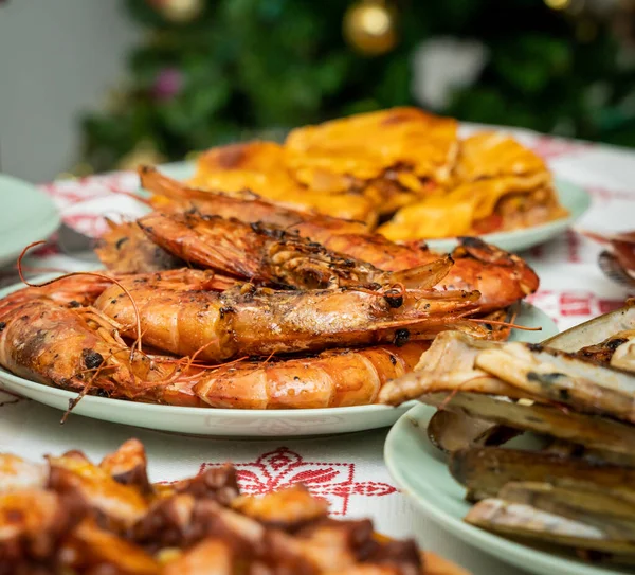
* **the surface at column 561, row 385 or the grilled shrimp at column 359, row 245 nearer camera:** the surface at column 561, row 385
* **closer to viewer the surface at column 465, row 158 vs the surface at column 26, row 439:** the surface at column 26, row 439
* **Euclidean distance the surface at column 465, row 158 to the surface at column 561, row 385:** 15.1 in
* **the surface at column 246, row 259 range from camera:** 23.2 in
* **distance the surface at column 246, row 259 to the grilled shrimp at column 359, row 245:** 2.1 in
